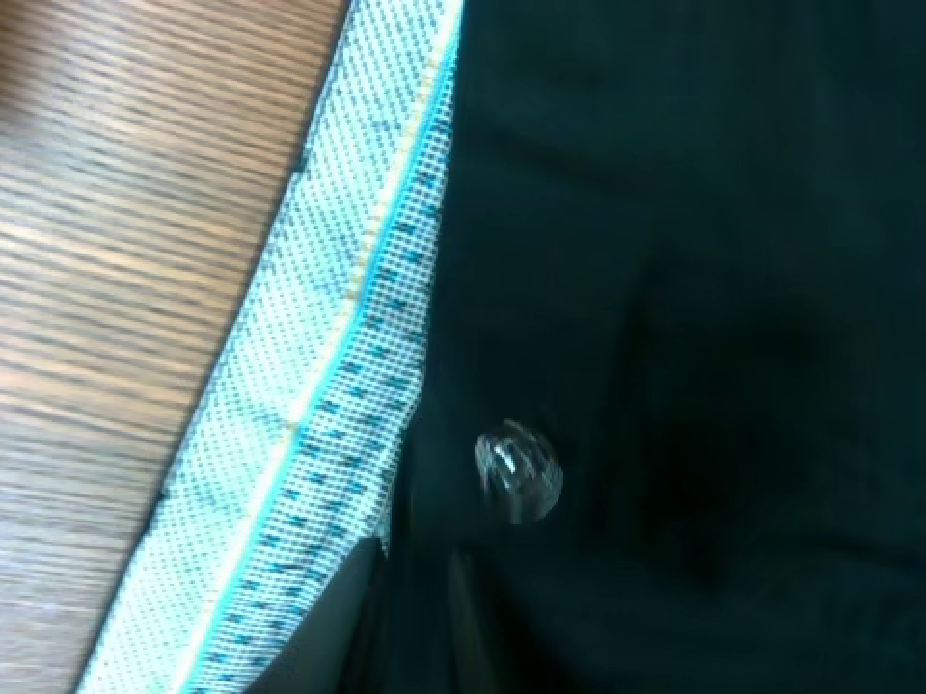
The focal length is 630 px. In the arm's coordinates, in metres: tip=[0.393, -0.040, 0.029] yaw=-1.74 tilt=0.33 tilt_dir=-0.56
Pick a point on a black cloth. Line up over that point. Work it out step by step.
Black cloth: pixel (737, 297)
Spot straight below the gripper: (396, 486)
Error right in the picture ~ 0.073 m
Error up in the picture ~ 0.039 m
Picture right, in the arm's axes = (cos(yaw), sin(yaw)) = (cos(-1.74), sin(-1.74)) = (-0.168, -0.986)
Picture up, in the arm's axes = (-sin(yaw), cos(yaw)) = (0.986, -0.168)
Move = error right * picture right + error up * picture up = 0.073 * (-0.168, -0.986) + 0.039 * (0.986, -0.168) = (0.026, -0.079) m
Goal = tip + move = (0.393, -0.040) + (0.026, -0.079) = (0.419, -0.119) m
Distance to move = sqrt(0.026**2 + (-0.079)**2) = 0.083 m
Lined up before the move (within 0.02 m)? 0.083 >= 0.02, so no
